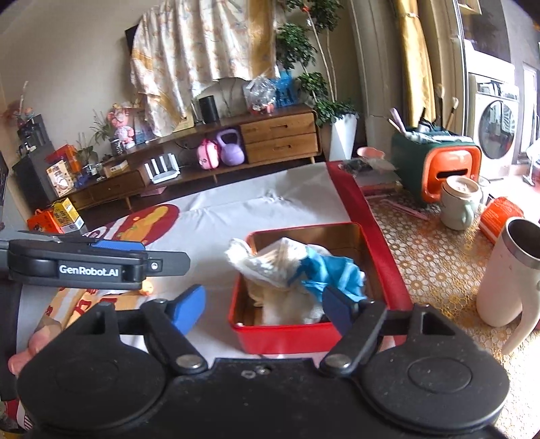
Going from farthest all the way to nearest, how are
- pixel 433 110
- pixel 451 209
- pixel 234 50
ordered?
pixel 234 50 → pixel 433 110 → pixel 451 209

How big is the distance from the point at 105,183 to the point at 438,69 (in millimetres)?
2502

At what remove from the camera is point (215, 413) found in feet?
0.14

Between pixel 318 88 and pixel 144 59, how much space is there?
128.5 cm

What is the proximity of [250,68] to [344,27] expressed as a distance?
0.74 meters

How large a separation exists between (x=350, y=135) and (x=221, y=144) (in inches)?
35.69

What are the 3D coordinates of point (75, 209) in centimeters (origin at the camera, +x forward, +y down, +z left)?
(181.0, -18.6, 173.4)

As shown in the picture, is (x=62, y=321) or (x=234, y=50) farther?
(x=234, y=50)

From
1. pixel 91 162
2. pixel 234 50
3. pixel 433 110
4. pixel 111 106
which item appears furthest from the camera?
pixel 91 162

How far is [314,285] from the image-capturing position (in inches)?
9.62

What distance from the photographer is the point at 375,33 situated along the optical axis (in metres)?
1.08

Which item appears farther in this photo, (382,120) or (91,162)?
(91,162)

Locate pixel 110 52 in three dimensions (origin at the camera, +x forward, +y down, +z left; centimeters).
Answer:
(137.4, -145.0, 127.0)

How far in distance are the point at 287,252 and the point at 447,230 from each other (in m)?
0.33

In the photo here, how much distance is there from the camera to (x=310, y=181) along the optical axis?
1.774 ft

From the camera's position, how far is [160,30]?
1267 mm

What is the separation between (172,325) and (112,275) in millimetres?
70

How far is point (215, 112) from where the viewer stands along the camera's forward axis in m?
1.72

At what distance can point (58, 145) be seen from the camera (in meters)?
1.78

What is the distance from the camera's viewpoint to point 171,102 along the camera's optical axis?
1.61m

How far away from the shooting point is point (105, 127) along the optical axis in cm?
169.7

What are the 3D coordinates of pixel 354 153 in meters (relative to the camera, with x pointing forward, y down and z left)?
(1.767, -0.574, -0.677)

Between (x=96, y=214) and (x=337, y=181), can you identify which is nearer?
(x=337, y=181)
